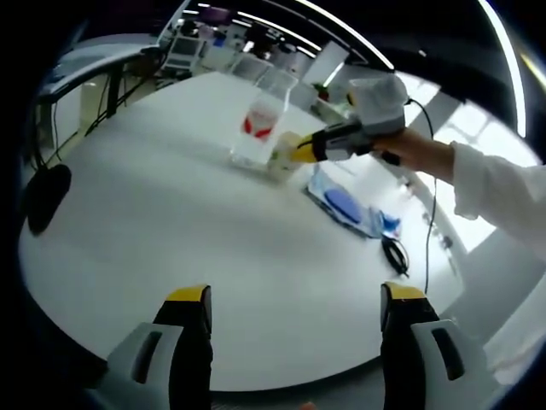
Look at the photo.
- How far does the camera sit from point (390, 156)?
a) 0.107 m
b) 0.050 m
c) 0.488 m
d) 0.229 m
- d
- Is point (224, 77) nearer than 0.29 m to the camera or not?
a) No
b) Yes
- a
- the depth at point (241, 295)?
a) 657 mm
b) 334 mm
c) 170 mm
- c
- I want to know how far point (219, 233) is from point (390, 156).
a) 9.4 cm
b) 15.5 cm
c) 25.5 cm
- c
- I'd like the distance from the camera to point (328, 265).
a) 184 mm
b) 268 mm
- b
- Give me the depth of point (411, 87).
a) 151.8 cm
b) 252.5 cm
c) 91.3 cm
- b
